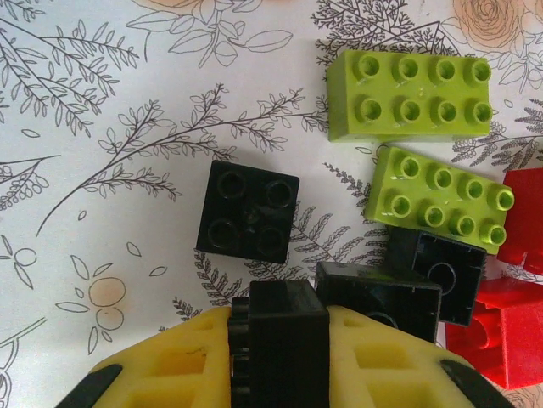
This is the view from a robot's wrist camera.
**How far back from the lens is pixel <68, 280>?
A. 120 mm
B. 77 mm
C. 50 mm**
A. 120 mm

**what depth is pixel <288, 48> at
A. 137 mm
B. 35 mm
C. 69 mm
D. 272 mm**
A. 137 mm

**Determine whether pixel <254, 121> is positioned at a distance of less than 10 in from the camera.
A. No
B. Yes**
B. Yes

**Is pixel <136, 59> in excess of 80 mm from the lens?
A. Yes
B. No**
A. Yes

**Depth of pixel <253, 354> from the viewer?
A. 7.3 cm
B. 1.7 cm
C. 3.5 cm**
A. 7.3 cm

